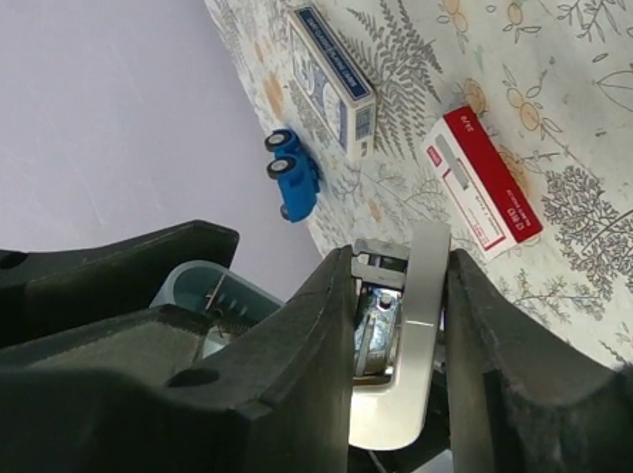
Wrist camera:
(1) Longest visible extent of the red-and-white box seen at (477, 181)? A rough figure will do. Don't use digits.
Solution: seven centimetres
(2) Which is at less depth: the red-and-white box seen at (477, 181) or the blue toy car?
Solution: the red-and-white box
